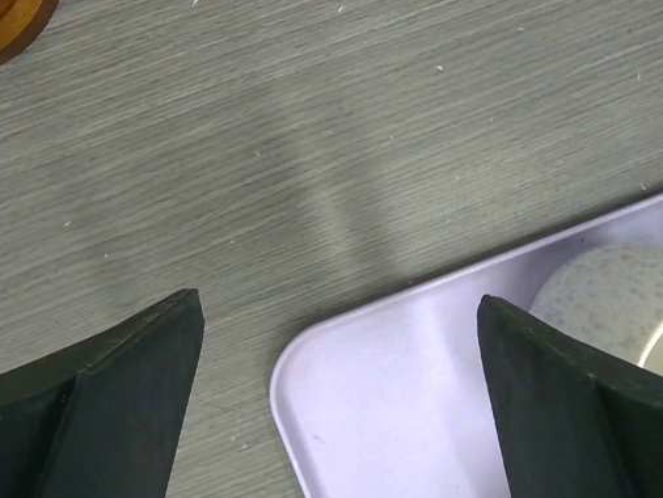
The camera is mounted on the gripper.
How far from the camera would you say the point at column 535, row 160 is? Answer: 0.250 meters.
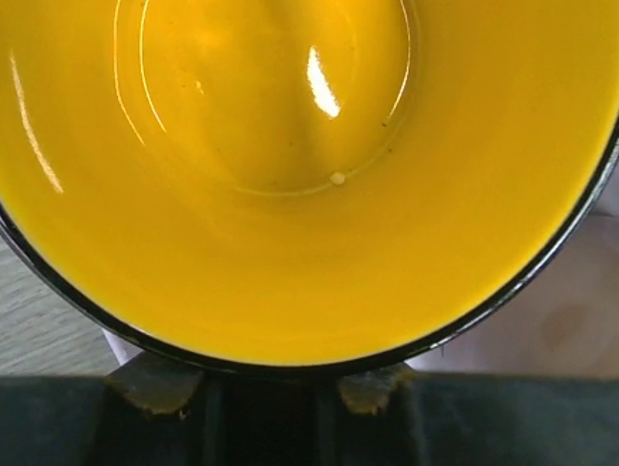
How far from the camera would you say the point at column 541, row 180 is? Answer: 0.088 meters.
